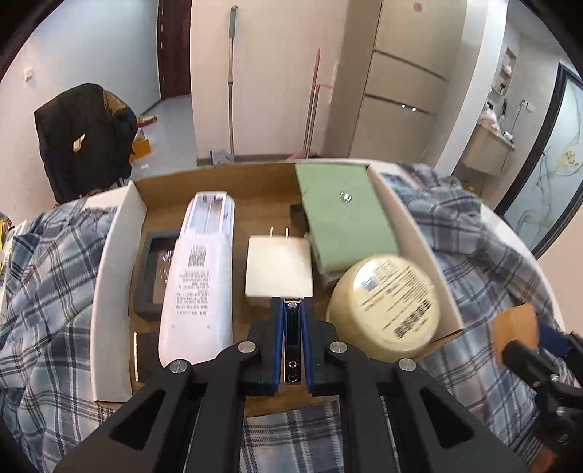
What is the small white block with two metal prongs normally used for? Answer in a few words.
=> Plugging into a power outlet
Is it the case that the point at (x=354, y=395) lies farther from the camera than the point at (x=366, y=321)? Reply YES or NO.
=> NO
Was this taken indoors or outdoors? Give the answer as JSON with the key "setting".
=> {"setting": "indoors"}
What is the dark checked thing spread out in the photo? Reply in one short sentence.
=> It is a plaid cloth.
